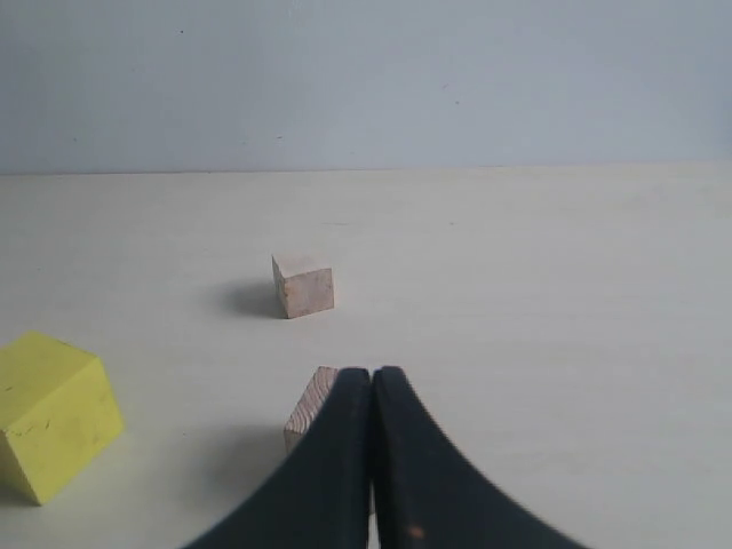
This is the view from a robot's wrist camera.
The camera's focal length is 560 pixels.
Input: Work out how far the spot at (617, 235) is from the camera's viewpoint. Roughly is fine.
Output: Roughly 53 centimetres.
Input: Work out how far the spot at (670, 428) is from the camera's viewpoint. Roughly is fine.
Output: Roughly 34 centimetres.
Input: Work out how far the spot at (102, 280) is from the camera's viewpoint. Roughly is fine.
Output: Roughly 49 centimetres.
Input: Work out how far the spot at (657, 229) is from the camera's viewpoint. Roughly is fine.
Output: Roughly 54 centimetres.
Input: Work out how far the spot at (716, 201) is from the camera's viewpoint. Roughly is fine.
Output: Roughly 59 centimetres.
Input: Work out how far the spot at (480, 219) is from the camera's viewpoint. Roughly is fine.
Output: Roughly 57 centimetres.
